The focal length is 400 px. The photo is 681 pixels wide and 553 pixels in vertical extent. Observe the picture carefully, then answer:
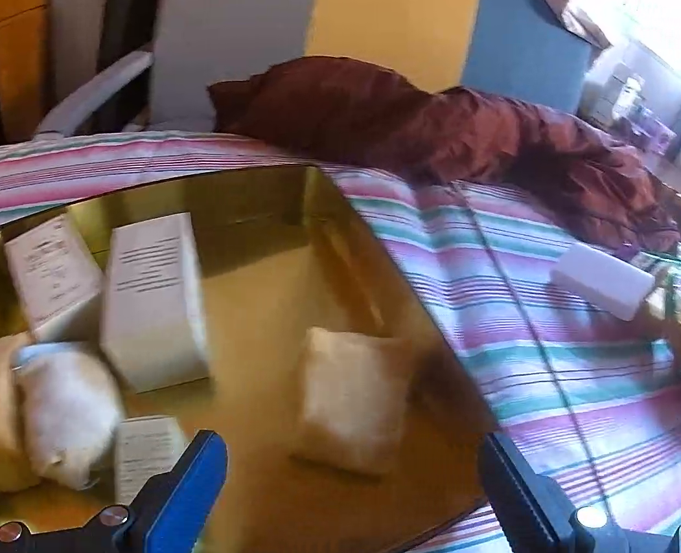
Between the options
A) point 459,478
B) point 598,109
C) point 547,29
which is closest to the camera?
point 459,478

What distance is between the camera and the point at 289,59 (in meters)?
0.84

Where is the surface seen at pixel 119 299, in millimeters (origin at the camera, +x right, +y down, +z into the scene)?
(-117, 9, 188)

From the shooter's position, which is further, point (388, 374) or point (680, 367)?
point (680, 367)

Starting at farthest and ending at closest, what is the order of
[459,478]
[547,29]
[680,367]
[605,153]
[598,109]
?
[598,109] → [547,29] → [605,153] → [680,367] → [459,478]

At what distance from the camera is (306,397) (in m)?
0.19

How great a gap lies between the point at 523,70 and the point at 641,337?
32.36 inches

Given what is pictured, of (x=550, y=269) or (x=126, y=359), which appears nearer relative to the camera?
(x=126, y=359)

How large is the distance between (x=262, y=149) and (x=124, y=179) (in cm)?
15.5

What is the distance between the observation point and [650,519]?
0.19 meters

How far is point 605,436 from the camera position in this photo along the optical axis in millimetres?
237

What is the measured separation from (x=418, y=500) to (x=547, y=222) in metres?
0.39

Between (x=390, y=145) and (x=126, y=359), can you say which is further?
(x=390, y=145)

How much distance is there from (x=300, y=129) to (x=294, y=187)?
0.13m

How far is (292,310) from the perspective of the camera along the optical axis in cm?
27.2

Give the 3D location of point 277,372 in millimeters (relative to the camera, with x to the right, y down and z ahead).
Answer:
(-39, 58, 236)

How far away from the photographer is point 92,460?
146 millimetres

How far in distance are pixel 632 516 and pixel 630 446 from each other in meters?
0.06

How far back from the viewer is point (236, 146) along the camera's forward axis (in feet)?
1.40

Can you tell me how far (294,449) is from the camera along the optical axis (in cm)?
20.2

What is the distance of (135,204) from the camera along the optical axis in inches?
10.79

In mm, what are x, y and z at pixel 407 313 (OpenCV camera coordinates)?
(40, 22, 234)

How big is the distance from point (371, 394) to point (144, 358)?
121mm
